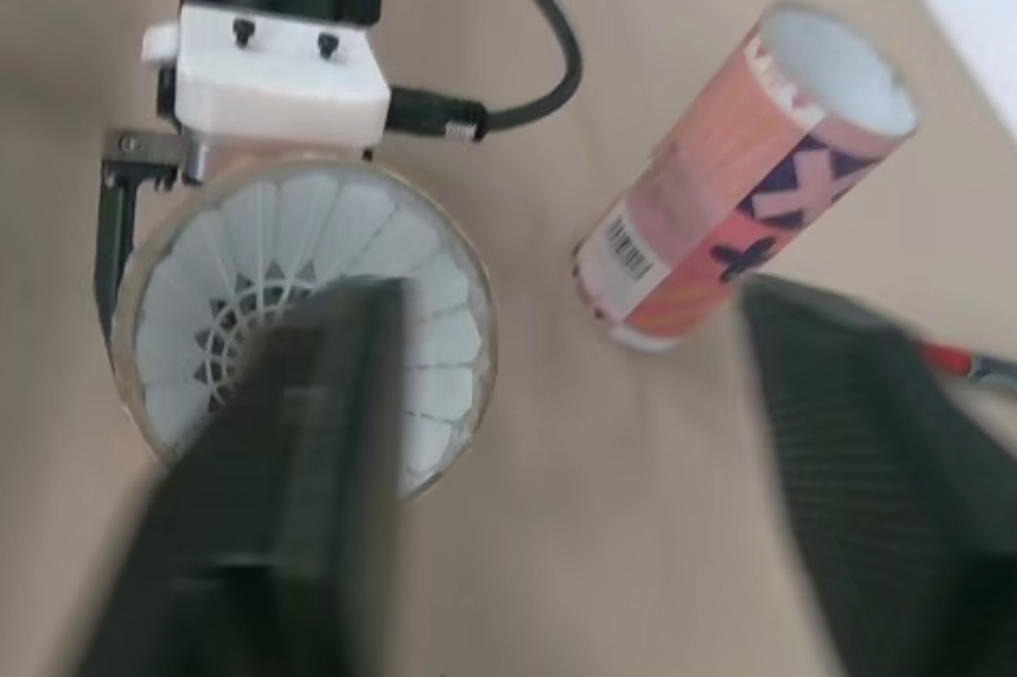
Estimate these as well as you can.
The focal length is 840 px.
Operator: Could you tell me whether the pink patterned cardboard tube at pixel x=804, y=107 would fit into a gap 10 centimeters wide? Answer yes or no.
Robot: Yes.
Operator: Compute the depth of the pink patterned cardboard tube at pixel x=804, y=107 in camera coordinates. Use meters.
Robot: It's 0.274 meters away.
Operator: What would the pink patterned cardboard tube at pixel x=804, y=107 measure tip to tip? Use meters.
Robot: I'd put the pink patterned cardboard tube at pixel x=804, y=107 at 0.152 meters.
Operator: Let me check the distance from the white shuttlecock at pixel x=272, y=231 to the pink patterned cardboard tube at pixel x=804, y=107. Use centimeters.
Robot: 18.9 centimeters
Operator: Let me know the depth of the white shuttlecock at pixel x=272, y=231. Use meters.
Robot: Roughly 0.160 meters.
